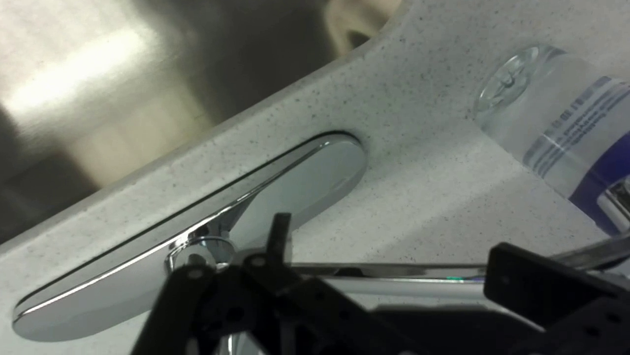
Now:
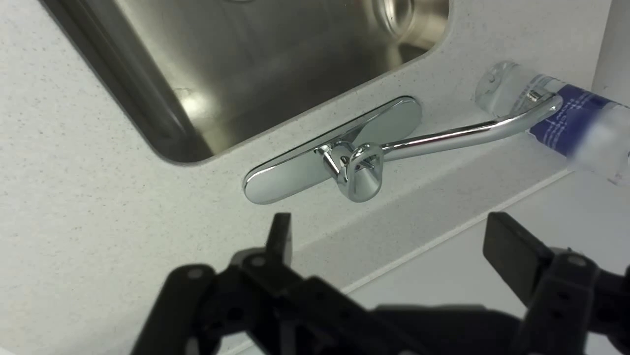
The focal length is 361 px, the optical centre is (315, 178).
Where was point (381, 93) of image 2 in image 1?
[274, 136]
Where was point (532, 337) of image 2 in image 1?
on the gripper
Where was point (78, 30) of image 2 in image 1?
out of view
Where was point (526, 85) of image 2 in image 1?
[577, 99]
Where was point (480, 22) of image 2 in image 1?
out of view
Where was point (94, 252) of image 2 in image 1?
out of view
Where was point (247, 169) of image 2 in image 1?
[12, 299]
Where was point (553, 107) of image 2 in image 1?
out of view
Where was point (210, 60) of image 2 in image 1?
out of view
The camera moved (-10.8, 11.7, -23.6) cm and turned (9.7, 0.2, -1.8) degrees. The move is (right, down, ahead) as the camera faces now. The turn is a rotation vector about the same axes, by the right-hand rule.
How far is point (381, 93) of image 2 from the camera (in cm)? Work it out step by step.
Same point in image 1: (274, 136)
Lens distortion: small
With the camera's turn undone = (274, 136) rotated by (-9.7, -0.2, 1.8) degrees = (273, 196)
Parallax in x = 273 - 381 = -108 px
Pixels from centre = 273 - 315 = -42 px
Depth = (focal length * move right - pixels from centre * move ahead) / parallax = (361 * (-10.8) - (-42) * (-23.6)) / (-108) = (-3898.8 - 991.2) / (-108) = -4890 / (-108) = 45.3 cm
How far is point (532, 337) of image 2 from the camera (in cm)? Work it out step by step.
Same point in image 1: it moves with the camera, so can't triangulate
Estimated depth ~ 7.5 cm
